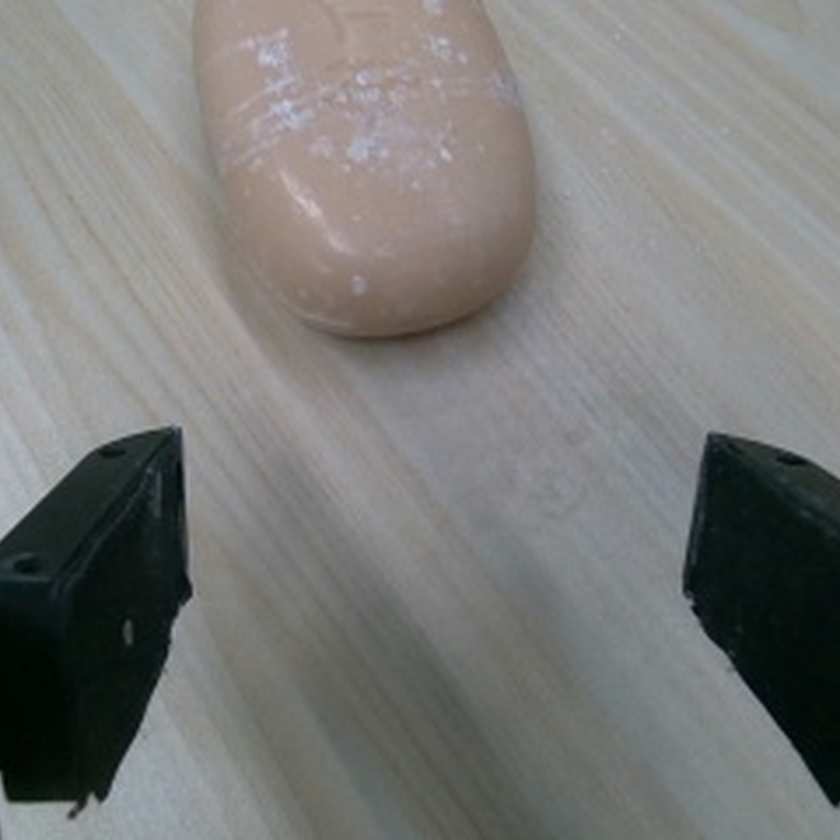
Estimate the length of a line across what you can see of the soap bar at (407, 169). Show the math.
Real span: about 5.6 cm
Edges: (218, 169), (533, 169)
Span in the image = 533 - 218 = 315 px
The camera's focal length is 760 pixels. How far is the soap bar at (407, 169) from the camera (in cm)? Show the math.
Depth = focal length * real span / span in the image = 760 * 5.6 / 315 = 13.5 cm
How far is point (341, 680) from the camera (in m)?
0.129
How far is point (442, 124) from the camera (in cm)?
13.0
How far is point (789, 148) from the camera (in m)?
0.158
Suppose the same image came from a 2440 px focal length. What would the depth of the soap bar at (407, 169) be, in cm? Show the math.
Depth = focal length * real span / span in the image = 2440 * 5.6 / 315 = 43.4 cm
